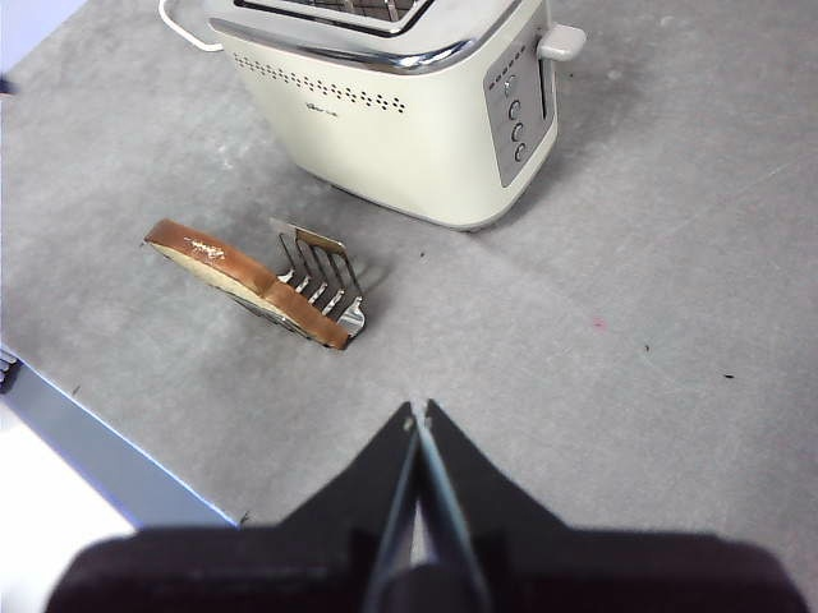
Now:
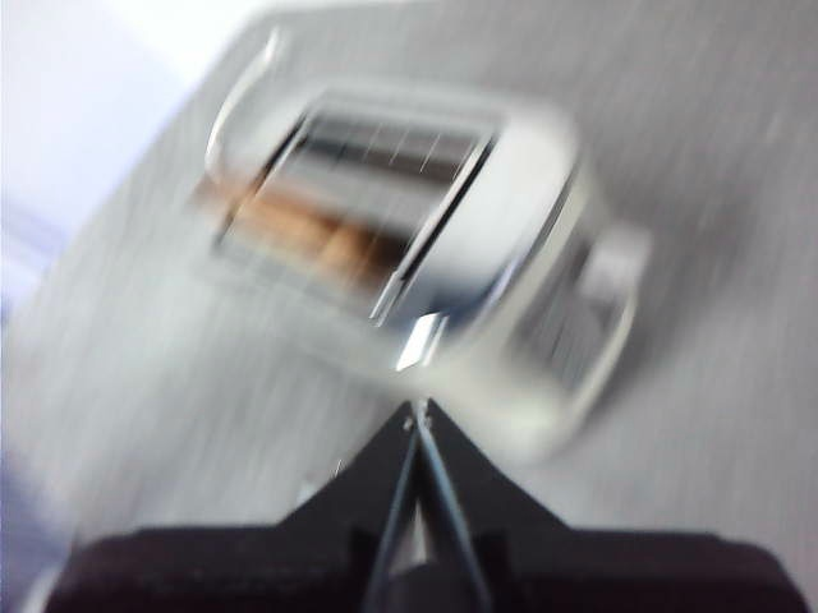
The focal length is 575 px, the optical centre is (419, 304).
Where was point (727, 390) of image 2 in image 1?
[621, 187]
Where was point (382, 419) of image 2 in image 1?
[343, 224]
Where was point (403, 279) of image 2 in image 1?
[408, 26]
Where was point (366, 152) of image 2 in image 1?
out of view
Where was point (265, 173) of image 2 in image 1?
out of view
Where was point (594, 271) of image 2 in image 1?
[545, 50]
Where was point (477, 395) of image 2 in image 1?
[450, 140]
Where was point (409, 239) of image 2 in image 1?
[411, 1]
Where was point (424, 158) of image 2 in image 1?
out of view
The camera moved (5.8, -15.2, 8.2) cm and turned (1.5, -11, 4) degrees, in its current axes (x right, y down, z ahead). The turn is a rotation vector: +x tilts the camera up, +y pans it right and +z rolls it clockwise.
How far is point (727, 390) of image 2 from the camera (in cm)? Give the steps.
In image 1: (621, 187)
Lens distortion: small
Without the rotation = (621, 187) rotated by (-1.5, 11, -4) degrees = (745, 174)
Shift in y = 174 - 390 = -216 px
Pixels from centre = 174 - 304 = -130 px
Depth = (focal length * move down - pixels from centre * move ahead) / shift = (575 * (-15.2) - (-130) * 8.2) / (-216) = (-8740 - (-1066)) / (-216) = -7674 / (-216) = 35.5 cm
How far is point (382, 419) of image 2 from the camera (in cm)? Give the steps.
In image 1: (343, 224)
Lens distortion: small
Without the rotation = (343, 224) rotated by (-1.5, 11, -4) degrees = (449, 241)
Shift in y = 241 - 419 = -178 px
Pixels from centre = 241 - 304 = -63 px
Depth = (focal length * move down - pixels from centre * move ahead) / shift = (575 * (-15.2) - (-63) * 8.2) / (-178) = (-8740 - (-516.6)) / (-178) = -8223.4 / (-178) = 46.2 cm
